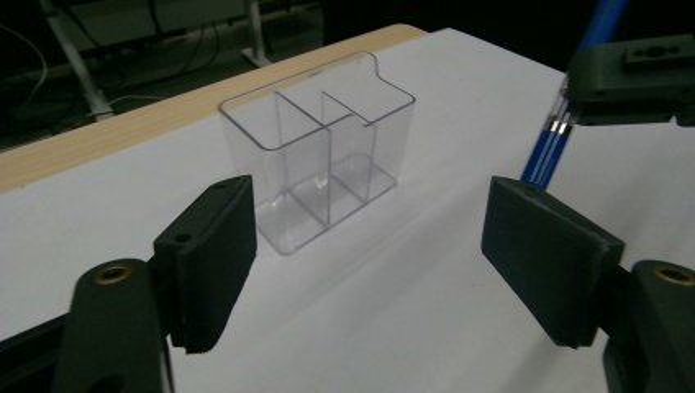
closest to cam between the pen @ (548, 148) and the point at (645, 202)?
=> The pen @ (548, 148)
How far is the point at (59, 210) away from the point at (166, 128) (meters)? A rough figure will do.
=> 0.15 m
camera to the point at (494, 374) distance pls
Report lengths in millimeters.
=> 212 mm
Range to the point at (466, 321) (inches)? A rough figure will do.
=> 9 in
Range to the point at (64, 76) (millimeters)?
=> 1623 mm
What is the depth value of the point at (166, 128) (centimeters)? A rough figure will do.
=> 40 cm
